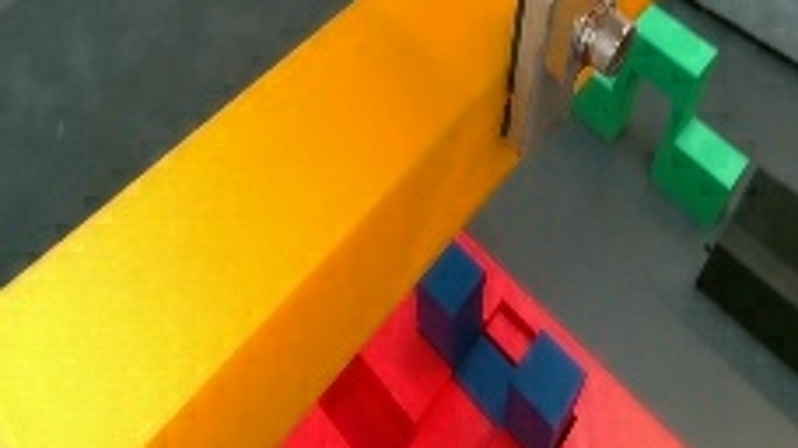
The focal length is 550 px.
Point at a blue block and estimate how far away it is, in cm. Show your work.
Location: (474, 299)
Opposite edges: (424, 335), (486, 273)
Apparent size = sqrt((486 - 424)^2 + (335 - 273)^2) = 88 px
Real size: about 5.5 cm
Depth = focal length * real size / apparent size = 550 * 5.5 / 88 = 34.4 cm
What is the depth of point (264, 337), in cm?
10.4
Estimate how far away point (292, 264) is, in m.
0.11
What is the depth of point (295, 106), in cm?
12.4
